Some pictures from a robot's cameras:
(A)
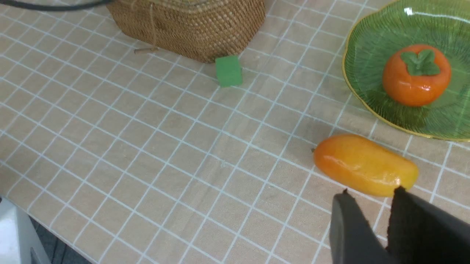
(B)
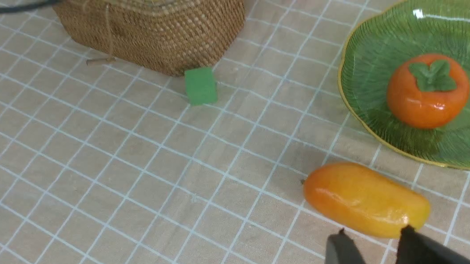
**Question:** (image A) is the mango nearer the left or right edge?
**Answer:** right

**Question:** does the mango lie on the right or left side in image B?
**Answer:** right

